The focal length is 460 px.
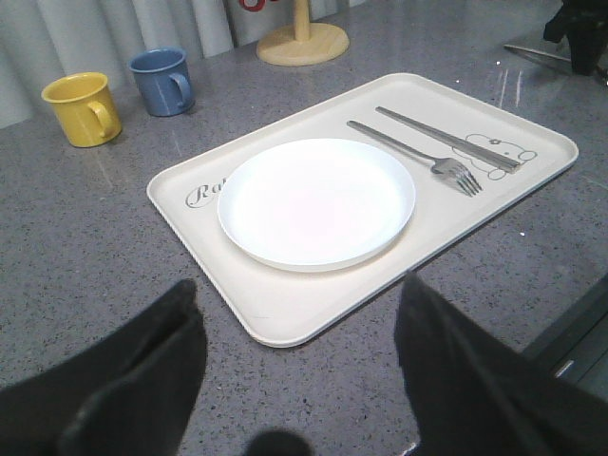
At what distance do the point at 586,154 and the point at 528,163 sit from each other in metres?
0.059

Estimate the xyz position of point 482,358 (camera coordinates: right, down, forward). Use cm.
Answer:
(3.0, 2.6, 8.0)

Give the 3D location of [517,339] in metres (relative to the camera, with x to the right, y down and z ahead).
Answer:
(0.146, 0.091, 0.324)

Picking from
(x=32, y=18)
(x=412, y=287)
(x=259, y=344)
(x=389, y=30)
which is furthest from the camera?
(x=389, y=30)

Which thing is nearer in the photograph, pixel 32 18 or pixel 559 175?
pixel 559 175

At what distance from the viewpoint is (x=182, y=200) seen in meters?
0.479

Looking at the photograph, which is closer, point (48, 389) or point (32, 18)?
point (48, 389)

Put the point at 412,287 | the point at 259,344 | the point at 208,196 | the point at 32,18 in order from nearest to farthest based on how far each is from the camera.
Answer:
1. the point at 412,287
2. the point at 259,344
3. the point at 208,196
4. the point at 32,18

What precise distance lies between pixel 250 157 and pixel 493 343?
0.462m

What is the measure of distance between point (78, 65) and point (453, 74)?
1.736 feet

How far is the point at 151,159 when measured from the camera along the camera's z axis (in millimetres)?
552

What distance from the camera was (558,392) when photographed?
2.78 inches

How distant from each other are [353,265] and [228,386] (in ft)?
0.449

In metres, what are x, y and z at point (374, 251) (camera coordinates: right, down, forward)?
(0.057, 0.036, 0.382)

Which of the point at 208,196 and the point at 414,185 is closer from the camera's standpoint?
the point at 414,185

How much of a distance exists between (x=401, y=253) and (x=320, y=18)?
61.5 centimetres

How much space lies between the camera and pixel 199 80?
0.712 meters

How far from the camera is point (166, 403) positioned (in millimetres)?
88

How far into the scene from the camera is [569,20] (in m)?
0.534

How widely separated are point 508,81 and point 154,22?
0.511 metres

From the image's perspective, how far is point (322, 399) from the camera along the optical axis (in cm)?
30.5

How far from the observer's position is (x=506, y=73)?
0.617m

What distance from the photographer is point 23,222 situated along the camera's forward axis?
0.482m
